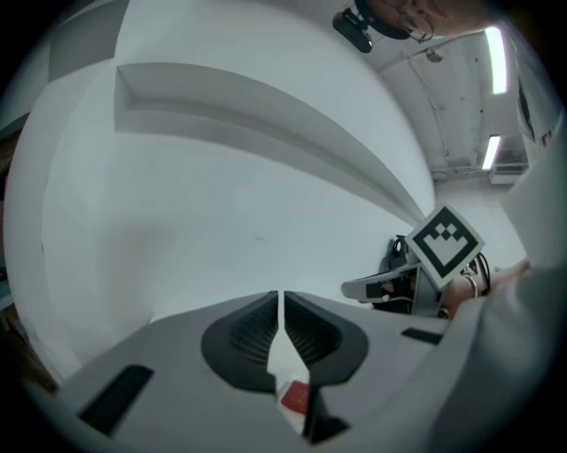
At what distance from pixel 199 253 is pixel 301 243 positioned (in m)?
0.353

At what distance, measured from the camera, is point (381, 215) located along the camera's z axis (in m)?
0.832

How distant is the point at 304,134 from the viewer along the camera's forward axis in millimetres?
478

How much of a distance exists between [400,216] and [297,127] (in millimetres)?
1292

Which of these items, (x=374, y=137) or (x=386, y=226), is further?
(x=386, y=226)

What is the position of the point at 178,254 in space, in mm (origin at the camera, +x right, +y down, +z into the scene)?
(-298, 78, 319)

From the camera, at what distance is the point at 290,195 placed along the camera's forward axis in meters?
0.479

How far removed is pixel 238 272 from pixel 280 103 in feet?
1.819

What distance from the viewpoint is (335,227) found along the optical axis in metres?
0.595

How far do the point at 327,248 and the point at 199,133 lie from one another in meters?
0.649

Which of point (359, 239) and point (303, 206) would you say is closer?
point (303, 206)

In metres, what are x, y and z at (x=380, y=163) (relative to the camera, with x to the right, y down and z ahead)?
(0.493, -0.325, 0.554)

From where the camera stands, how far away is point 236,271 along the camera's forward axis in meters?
0.398

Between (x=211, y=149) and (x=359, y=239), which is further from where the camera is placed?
(x=359, y=239)

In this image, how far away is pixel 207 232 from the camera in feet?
1.173

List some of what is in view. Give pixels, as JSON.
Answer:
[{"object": "meat", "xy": [296, 399]}]

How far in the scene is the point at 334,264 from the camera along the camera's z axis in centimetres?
60.4

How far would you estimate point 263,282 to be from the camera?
0.442 m
